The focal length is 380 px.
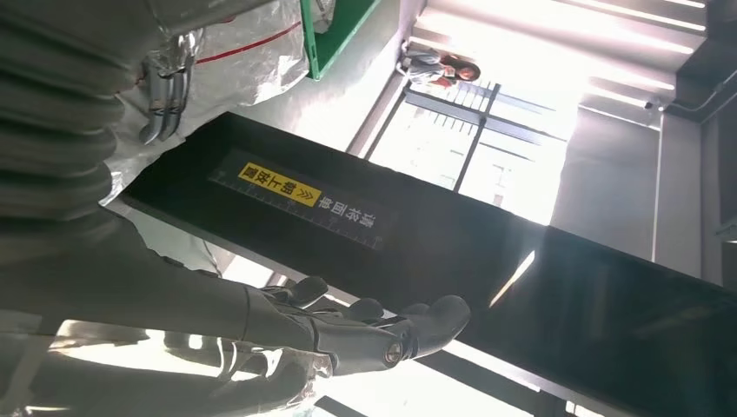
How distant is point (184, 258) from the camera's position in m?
0.56
